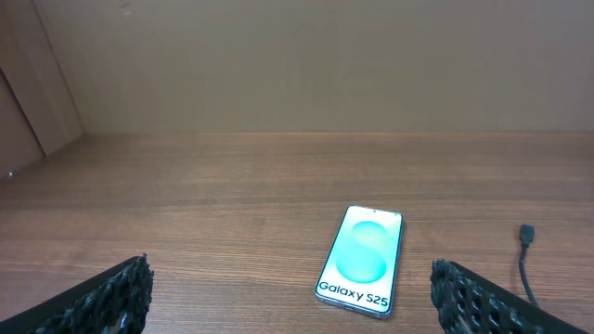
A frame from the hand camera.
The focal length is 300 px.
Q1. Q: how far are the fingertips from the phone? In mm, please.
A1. 222 mm

